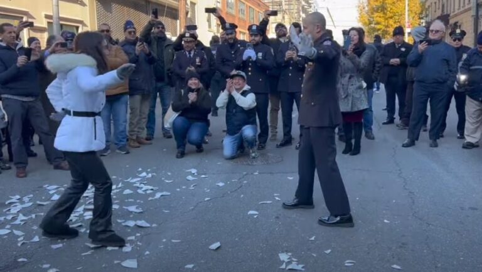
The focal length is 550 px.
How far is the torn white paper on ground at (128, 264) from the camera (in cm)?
456.4
